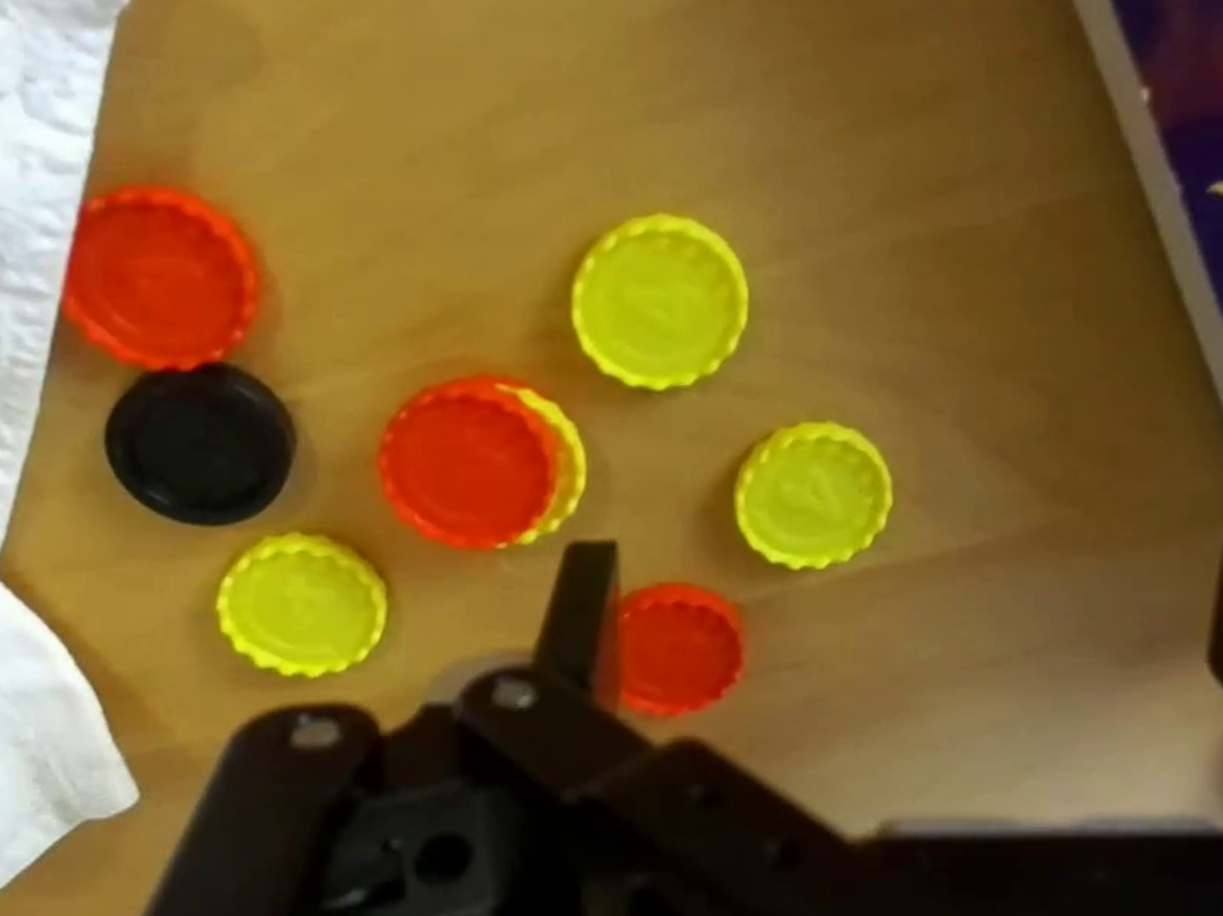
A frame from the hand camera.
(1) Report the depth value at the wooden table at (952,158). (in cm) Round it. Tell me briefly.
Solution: In this image, the depth of the wooden table at (952,158) is roughly 20 centimeters.
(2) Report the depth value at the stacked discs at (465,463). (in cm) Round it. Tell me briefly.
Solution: In this image, the depth of the stacked discs at (465,463) is roughly 20 centimeters.
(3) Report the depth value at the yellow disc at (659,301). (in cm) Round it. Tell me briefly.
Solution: In this image, the depth of the yellow disc at (659,301) is roughly 20 centimeters.
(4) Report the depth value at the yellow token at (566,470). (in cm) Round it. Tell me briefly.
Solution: In this image, the depth of the yellow token at (566,470) is roughly 21 centimeters.
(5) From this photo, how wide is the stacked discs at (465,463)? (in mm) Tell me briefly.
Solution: The estimated width of the stacked discs at (465,463) is 37 millimeters.
